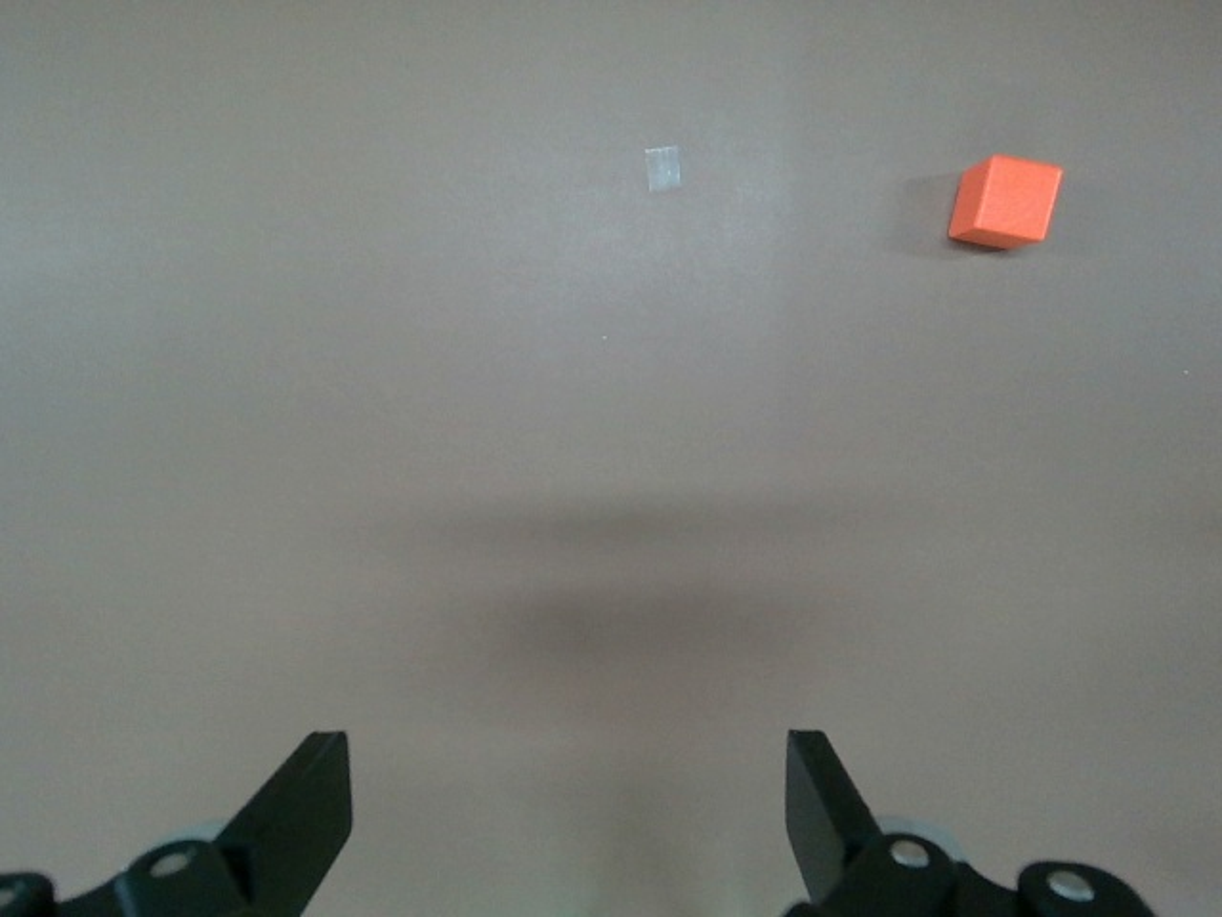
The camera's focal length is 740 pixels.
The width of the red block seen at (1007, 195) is 2.5 inches.
